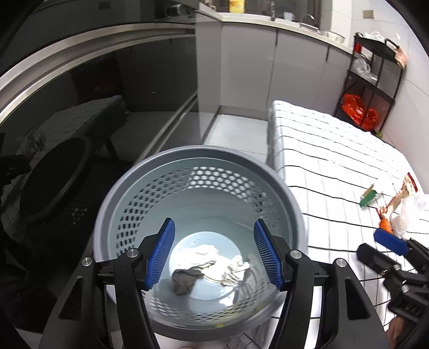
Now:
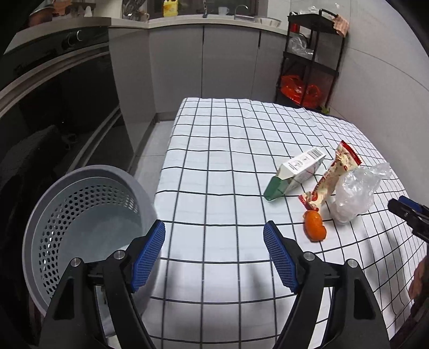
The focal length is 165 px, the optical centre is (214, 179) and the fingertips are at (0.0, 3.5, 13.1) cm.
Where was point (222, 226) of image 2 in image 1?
[339, 222]
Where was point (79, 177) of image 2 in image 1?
[197, 154]
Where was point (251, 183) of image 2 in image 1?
[350, 192]
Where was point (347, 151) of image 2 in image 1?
[410, 181]
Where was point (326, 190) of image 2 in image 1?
[392, 207]
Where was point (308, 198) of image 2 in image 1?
[381, 211]
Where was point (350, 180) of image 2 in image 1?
[410, 202]
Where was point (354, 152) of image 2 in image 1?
[414, 182]
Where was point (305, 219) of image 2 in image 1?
[381, 225]
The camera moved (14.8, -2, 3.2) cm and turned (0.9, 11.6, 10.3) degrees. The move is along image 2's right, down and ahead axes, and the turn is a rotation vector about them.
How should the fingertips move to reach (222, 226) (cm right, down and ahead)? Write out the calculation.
Match in image 1: (339, 222)
Lens distortion: too large to triangulate
Depth by eye: about 19.7 cm
Right of the camera = (x - centre x) * depth / focal length = (222 - 214) * 19.7 / 165 = 1.0 cm
Down from the camera = (y - centre y) * depth / focal length = (226 - 179) * 19.7 / 165 = 5.6 cm
Offset = (right, down, depth) - fingertips = (1.0, 5.6, 19.7) - (0.0, 3.5, 13.1) = (1.0, 2.1, 6.6) cm
Would the fingertips close on that exact spot? no
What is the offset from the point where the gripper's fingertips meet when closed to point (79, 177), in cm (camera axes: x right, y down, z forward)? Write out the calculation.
Match in image 1: (197, 154)
Lens distortion: too large to triangulate
Depth by eye: about 22.2 cm
Right of the camera: about -24.4 cm
Down from the camera: about -0.5 cm
Offset = (right, down, depth) - fingertips = (-24.4, -0.5, 22.2) - (0.0, 3.5, 13.1) = (-24.4, -4.0, 9.1) cm
Would the fingertips close on that exact spot? no
